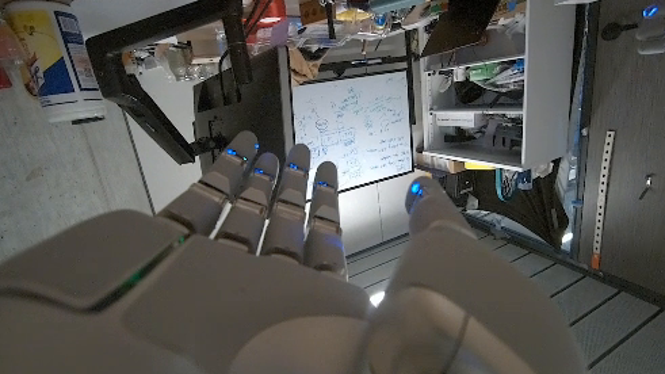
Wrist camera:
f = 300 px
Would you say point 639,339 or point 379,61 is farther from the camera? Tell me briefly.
Of point 639,339 and point 379,61, the camera is farther from point 379,61.

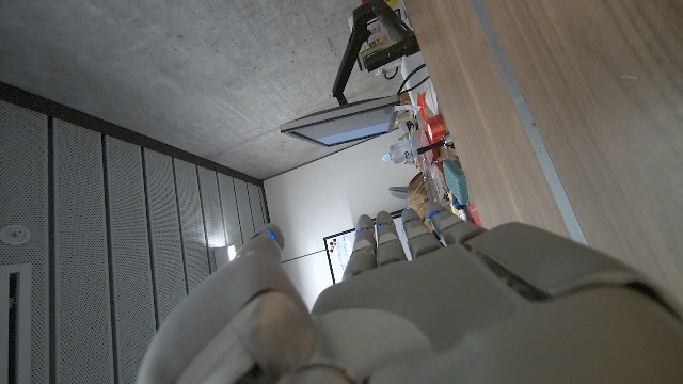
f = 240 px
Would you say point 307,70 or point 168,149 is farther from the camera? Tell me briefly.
Of point 307,70 and point 168,149, the camera is farther from point 168,149.

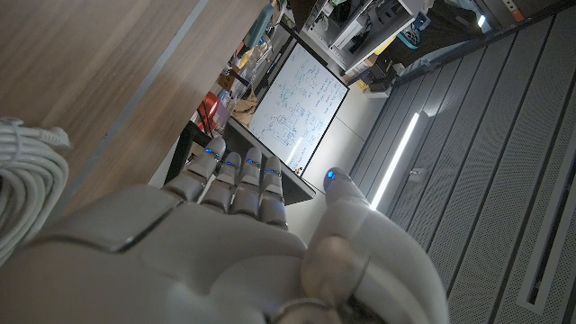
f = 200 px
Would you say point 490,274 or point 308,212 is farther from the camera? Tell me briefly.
Of point 490,274 and point 308,212, the camera is farther from point 308,212.

